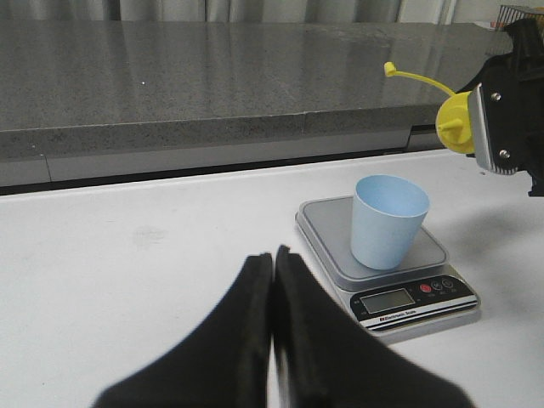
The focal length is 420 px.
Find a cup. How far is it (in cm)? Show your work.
Position in the image: (389, 204)
Endpoints: (376, 268), (396, 176)
Apparent size = sqrt((396 - 376)^2 + (268 - 176)^2) = 94 px
Real size: about 10.2 cm
Depth = focal length * real size / apparent size = 420 * 10.2 / 94 = 45.6 cm
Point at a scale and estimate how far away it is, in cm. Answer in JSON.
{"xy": [420, 297], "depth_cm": 44.5}
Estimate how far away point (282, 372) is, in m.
0.091
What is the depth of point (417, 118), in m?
0.728
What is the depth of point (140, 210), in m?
0.572
